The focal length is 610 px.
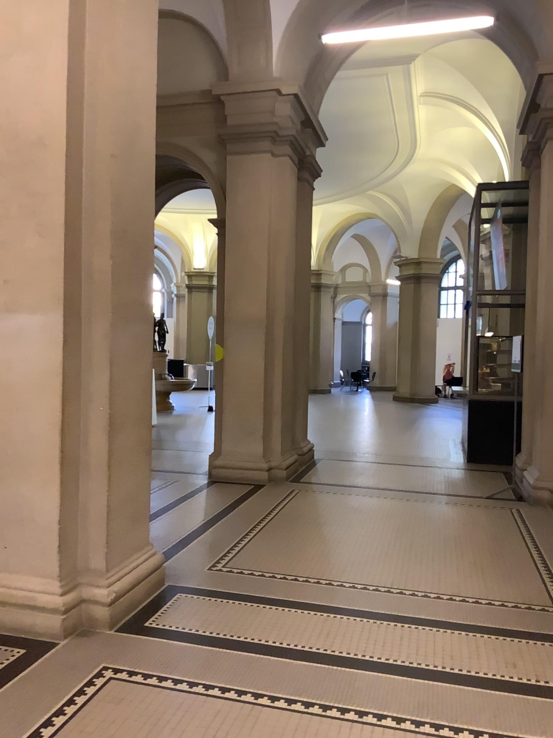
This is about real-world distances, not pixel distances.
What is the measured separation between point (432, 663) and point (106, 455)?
2.06m

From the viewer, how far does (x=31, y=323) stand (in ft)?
11.2

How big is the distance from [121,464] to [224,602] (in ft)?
3.52

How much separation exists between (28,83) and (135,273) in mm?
1173

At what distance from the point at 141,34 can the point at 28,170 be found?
1.17 meters

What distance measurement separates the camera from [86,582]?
3.44 metres

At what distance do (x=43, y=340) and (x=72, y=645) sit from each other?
1.63 metres

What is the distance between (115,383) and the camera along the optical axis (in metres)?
3.57

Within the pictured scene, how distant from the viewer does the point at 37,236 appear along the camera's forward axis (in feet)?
11.2

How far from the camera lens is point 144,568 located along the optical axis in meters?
3.86

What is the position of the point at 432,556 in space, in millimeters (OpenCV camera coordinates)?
(1181, 1472, 4617)

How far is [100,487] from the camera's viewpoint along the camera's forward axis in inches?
137

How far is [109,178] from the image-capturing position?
3.52 metres

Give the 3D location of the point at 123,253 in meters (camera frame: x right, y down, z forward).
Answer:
(-0.89, -0.63, 3.59)

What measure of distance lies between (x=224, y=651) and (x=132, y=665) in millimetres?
469

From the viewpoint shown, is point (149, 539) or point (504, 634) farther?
point (149, 539)

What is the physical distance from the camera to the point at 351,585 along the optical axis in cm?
409

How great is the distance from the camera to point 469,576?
4238 mm

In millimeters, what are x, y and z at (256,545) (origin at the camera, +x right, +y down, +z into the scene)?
(-149, 1442, 4805)
